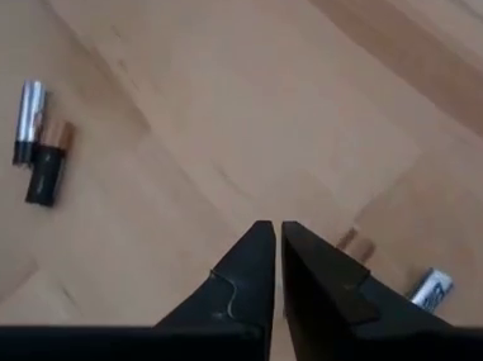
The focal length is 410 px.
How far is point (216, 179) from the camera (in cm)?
20.9
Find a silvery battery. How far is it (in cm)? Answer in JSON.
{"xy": [33, 94], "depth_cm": 23.5}
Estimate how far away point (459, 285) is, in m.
0.172
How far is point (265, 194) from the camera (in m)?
0.201
